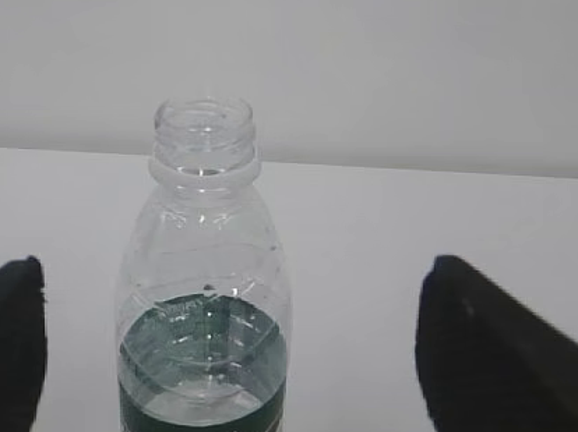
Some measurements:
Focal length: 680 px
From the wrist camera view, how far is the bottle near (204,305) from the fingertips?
approx 0.094 meters

